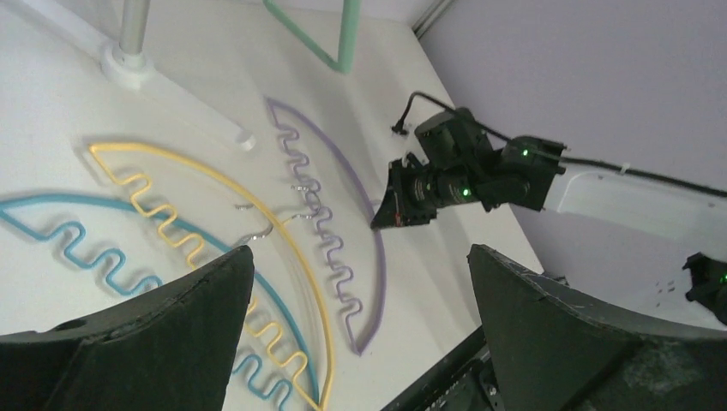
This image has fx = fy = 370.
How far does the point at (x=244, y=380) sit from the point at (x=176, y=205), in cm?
22.7 centimeters
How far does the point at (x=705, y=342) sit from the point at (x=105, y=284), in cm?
46.7 centimeters
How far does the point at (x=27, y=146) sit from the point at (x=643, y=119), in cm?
94.6 centimeters
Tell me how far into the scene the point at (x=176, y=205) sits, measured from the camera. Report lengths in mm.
456 millimeters
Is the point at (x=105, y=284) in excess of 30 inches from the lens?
nope
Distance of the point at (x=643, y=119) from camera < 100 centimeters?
yep
